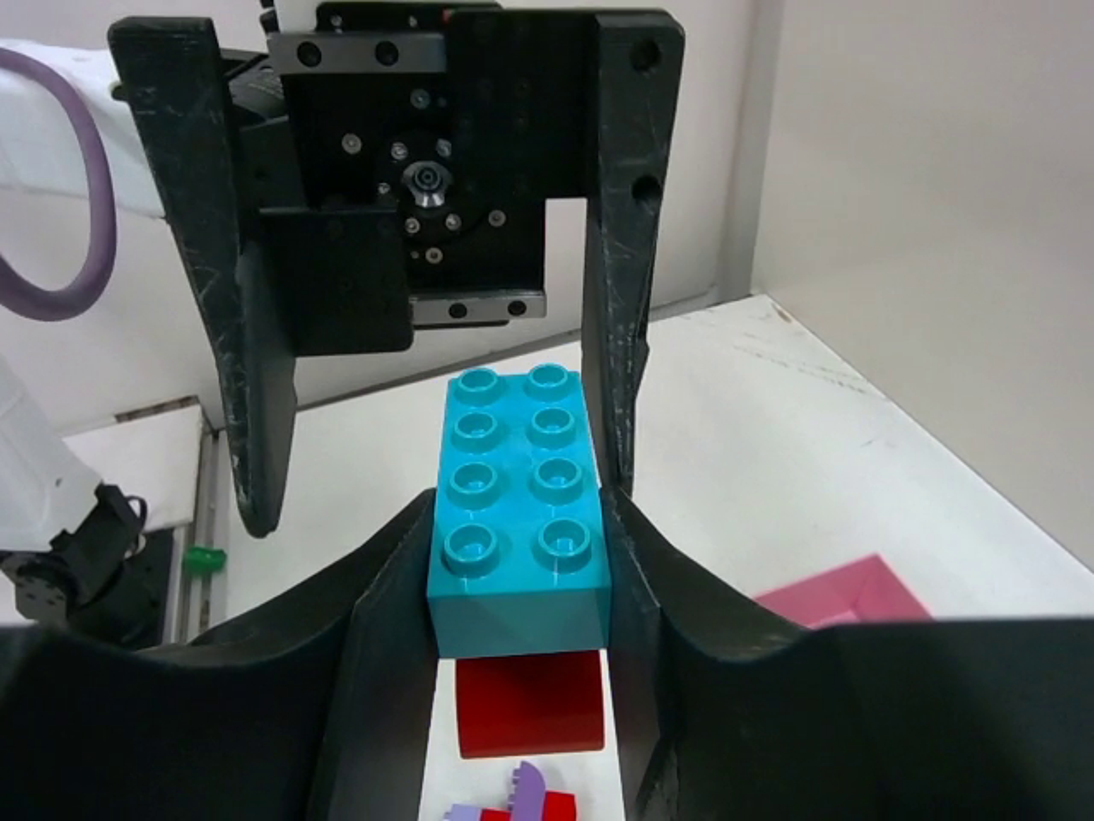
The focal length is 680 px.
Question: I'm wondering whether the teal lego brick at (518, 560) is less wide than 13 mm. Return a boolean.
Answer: False

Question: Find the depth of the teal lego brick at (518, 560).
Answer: Roughly 119 mm from the viewpoint.

